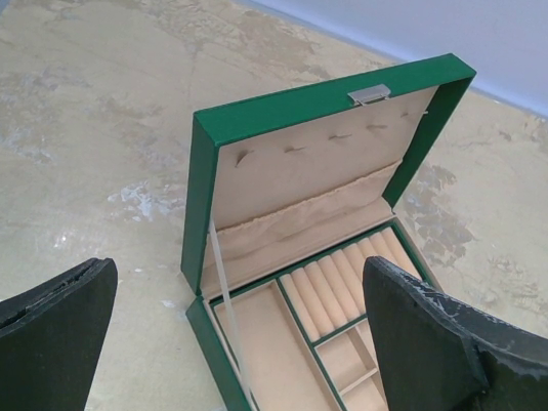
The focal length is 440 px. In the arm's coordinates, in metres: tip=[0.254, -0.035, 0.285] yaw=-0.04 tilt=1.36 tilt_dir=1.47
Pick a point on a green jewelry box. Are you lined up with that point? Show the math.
Green jewelry box: at (309, 152)
Where the gripper would land if lowered straight down: (157, 375)
Offset right in the picture ≈ 0.079 m
Offset up in the picture ≈ 0.136 m
Picture right, in the arm's axes = (cos(yaw), sin(yaw)) = (cos(-0.04), sin(-0.04)) = (0.999, -0.040)
Picture up, in the arm's axes = (-sin(yaw), cos(yaw)) = (0.040, 0.999)
Move = offset right * picture right + offset up * picture up = 0.079 * (0.999, -0.040) + 0.136 * (0.040, 0.999) = (0.084, 0.133) m
Goal = tip + move = (0.254, -0.035) + (0.084, 0.133) = (0.338, 0.098) m
Length of the move = sqrt(0.084^2 + 0.133^2) = 0.157 m
Lined up (within 0.02 m)? 0.157 >= 0.02, so no
